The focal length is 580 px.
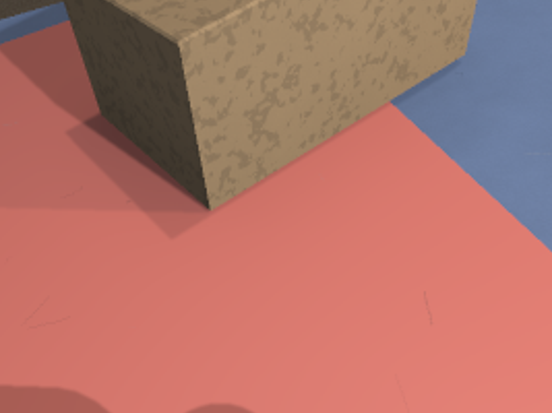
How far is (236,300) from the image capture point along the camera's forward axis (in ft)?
0.573

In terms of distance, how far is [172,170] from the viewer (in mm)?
212

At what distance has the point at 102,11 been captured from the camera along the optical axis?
7.47 inches

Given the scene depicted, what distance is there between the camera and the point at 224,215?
201 mm

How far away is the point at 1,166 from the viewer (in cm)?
23.0

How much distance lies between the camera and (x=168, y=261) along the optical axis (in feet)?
0.615

